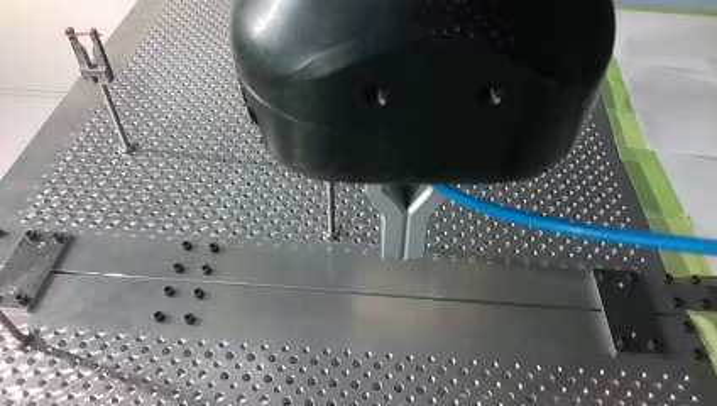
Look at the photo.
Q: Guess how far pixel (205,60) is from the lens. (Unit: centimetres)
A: I'd say 82.6 centimetres.
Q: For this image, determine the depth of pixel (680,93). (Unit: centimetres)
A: 80.8 centimetres, roughly.
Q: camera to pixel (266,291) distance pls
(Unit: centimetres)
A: Approximately 53.5 centimetres.
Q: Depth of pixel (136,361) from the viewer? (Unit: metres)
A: 0.480 metres from the camera.
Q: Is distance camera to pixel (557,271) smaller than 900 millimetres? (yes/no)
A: yes
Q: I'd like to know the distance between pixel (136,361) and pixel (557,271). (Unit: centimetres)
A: Around 43.8 centimetres, point to point.
